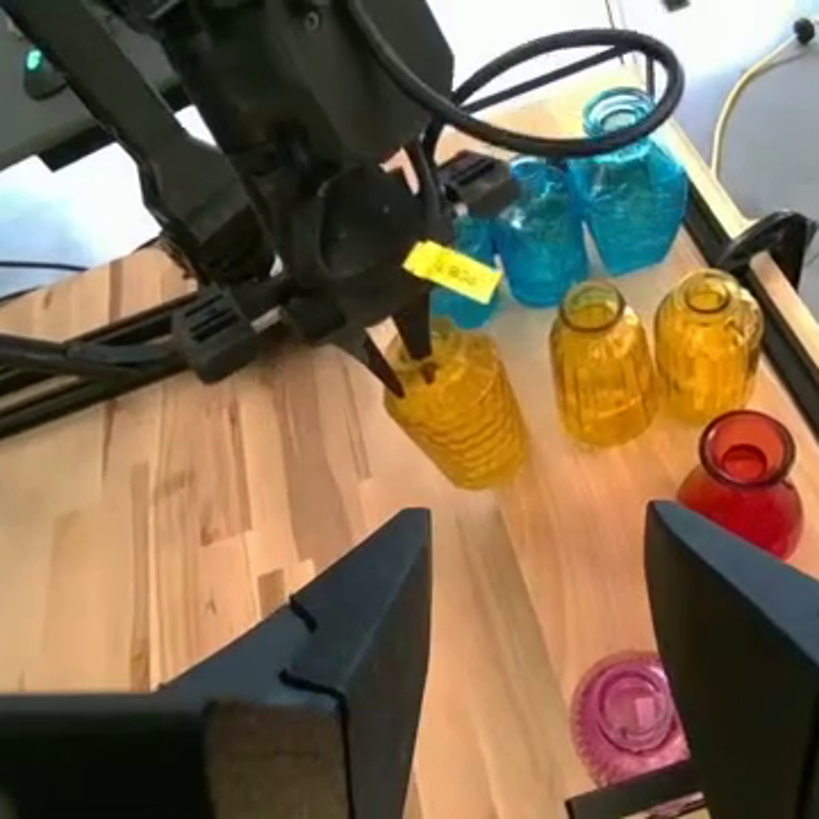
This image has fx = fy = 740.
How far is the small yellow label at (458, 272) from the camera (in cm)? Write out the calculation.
Physical size ≈ 3.8 cm
Edge pixels: (409, 251), (495, 288)
Size in the image = √((495 − 409)² + (288 − 251)²) = 94 px
Depth = focal length × physical size / size in the image = 740 × 3.8 / 94 = 29.9 cm
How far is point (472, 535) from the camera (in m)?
0.521
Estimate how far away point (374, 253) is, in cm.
29.9
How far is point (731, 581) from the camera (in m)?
0.078
